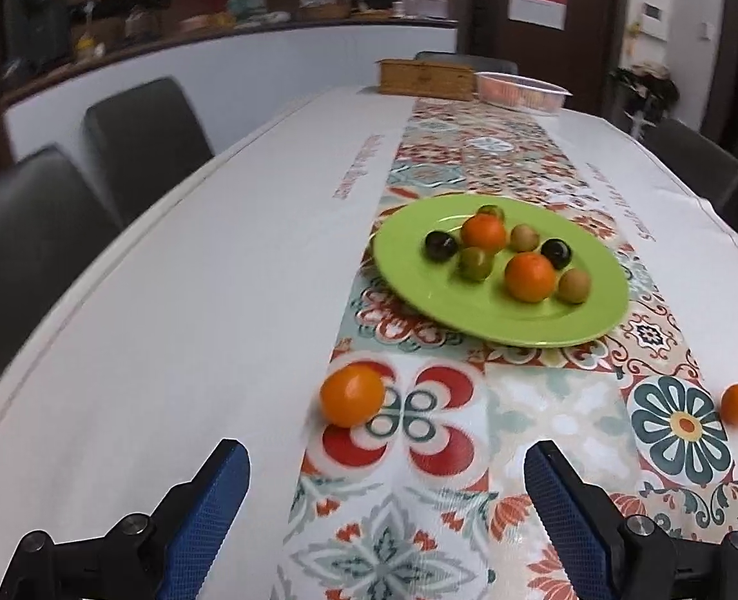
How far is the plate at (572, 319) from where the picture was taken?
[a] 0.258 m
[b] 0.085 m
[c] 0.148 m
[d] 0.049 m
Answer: a
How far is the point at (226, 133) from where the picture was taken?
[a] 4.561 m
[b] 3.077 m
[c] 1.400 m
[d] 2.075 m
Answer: c
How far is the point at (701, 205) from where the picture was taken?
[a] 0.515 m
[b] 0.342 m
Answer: a
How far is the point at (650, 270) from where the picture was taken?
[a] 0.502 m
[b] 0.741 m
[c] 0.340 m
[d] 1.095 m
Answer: c
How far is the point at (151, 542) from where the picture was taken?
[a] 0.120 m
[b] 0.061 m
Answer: b
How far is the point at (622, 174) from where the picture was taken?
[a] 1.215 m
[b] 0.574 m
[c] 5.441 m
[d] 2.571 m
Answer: b
